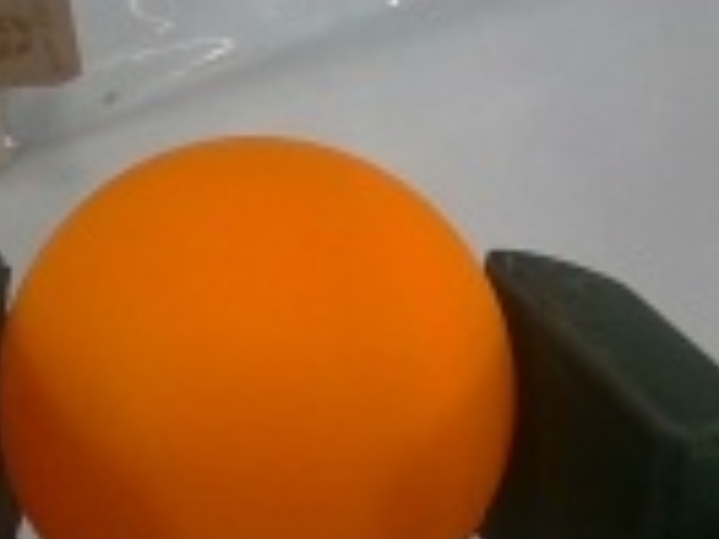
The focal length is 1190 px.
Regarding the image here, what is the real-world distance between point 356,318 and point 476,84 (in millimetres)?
173

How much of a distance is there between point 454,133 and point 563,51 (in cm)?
2.8

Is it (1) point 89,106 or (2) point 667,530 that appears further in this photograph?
(1) point 89,106

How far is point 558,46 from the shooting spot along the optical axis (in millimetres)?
259

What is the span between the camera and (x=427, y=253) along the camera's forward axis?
0.10 m

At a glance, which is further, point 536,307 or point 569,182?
point 569,182

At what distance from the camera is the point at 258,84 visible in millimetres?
256

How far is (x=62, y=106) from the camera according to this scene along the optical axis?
0.830 feet

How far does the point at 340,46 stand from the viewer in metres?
0.26

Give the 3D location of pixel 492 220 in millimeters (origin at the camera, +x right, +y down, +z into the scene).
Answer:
(26, -9, 249)

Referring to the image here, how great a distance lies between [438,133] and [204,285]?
0.17 m

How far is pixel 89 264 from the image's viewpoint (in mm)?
93

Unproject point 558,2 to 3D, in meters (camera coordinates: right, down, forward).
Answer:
(0.039, -0.055, 0.261)

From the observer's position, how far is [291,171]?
98 millimetres

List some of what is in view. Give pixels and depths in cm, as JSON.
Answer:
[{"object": "orange ball", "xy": [253, 389], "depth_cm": 8.7}]

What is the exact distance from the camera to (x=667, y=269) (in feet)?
0.81

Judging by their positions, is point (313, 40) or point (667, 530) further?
point (313, 40)

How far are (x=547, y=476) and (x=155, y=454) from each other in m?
0.03
